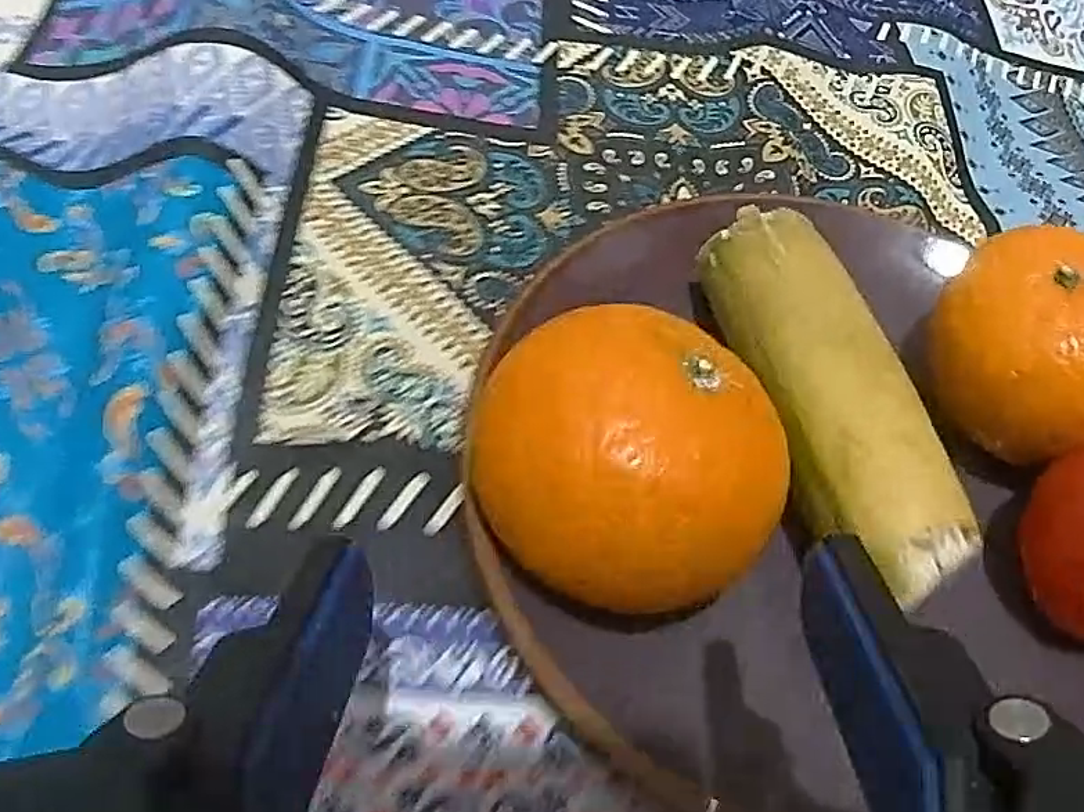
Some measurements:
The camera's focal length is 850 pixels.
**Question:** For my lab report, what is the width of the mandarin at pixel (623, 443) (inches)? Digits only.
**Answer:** 2.4

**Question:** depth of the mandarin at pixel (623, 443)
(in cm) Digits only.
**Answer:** 14.6

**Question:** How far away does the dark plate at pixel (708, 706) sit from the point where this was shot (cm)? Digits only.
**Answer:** 15.5

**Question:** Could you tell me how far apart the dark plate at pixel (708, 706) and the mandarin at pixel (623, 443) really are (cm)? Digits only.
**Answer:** 5.8

